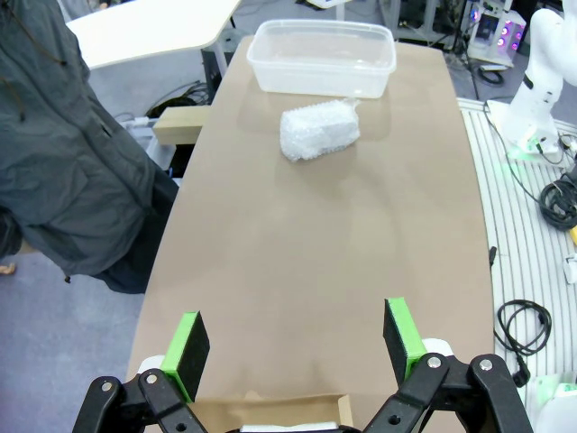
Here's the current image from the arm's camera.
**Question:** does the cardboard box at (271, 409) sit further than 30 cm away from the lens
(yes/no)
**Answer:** yes

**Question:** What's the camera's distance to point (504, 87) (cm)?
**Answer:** 210.5 cm

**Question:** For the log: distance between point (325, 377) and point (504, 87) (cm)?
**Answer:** 270.1 cm

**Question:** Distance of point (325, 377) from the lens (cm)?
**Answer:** 45.1 cm

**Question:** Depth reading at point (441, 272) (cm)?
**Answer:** 51.4 cm

